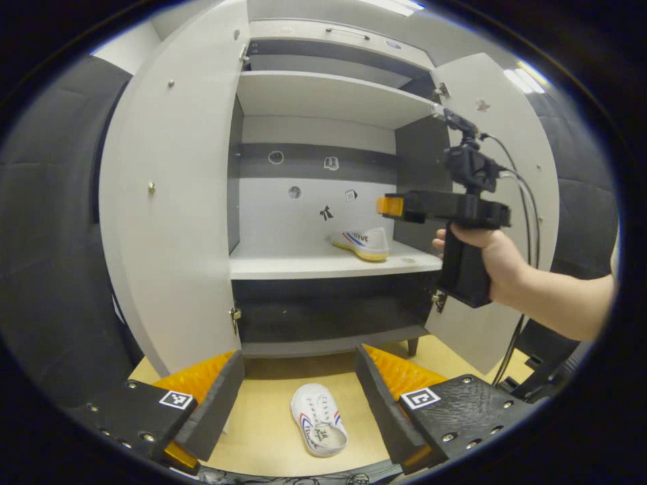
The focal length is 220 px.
- What's the depth of the point at (182,275) in this frame?
(A) 8.6 centimeters
(B) 17.0 centimeters
- B
- Find the distance between the point at (262,156) and the point at (412,162).
(A) 201.5 centimeters
(B) 96.5 centimeters
(C) 420.9 centimeters
(D) 46.2 centimeters
- D
- Please tell me whether the point at (335,297) or the point at (364,103) is farther from the camera.
(A) the point at (335,297)
(B) the point at (364,103)
- A
